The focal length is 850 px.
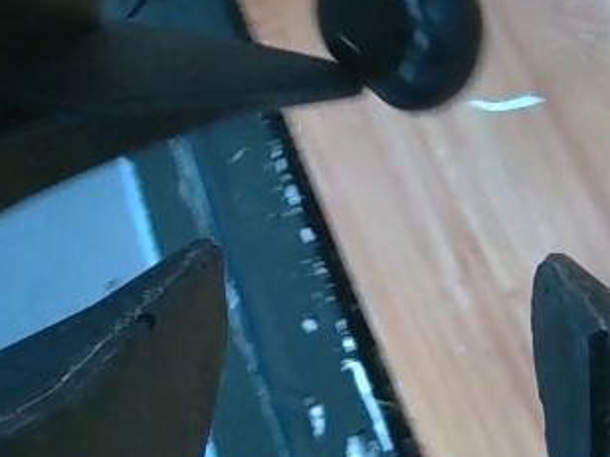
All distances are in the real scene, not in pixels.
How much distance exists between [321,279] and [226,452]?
4.35 inches

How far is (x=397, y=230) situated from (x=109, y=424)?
28.4 cm

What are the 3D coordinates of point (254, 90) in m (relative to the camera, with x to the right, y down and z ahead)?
(-0.012, -0.035, 0.217)

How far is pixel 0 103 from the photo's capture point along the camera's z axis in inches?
7.69

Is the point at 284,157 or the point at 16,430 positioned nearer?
the point at 16,430

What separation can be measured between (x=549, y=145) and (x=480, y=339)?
82 mm

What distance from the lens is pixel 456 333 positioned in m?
0.35

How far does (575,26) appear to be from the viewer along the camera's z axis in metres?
0.31

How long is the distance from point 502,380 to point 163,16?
1.025 ft

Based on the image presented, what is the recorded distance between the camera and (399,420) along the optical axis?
0.37 m

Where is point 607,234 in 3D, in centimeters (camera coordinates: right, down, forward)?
(10.8, 0.2, 29.5)

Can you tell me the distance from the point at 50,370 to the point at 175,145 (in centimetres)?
41.6

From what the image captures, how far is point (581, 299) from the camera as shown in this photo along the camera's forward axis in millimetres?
110

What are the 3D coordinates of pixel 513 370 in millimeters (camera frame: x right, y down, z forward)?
(81, 55, 324)

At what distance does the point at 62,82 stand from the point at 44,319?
0.44 m

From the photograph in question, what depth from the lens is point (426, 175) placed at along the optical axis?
0.36m

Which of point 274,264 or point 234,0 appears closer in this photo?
point 274,264

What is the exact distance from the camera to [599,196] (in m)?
0.30

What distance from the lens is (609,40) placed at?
29.5 cm

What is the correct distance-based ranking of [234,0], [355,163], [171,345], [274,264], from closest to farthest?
1. [171,345]
2. [355,163]
3. [274,264]
4. [234,0]

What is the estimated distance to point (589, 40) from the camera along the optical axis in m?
0.30

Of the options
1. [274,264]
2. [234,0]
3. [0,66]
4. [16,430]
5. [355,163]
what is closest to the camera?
[16,430]

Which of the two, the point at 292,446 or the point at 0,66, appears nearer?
the point at 0,66
